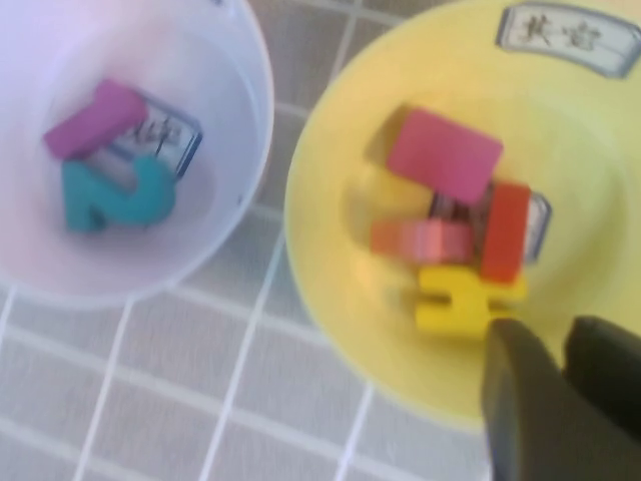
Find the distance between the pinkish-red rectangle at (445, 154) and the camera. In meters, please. The pinkish-red rectangle at (445, 154) sits about 0.197 m away.
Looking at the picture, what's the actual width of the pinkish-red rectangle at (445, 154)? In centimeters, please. Best guess: 2.2 cm.
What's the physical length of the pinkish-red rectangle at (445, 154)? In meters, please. 0.032 m, roughly.
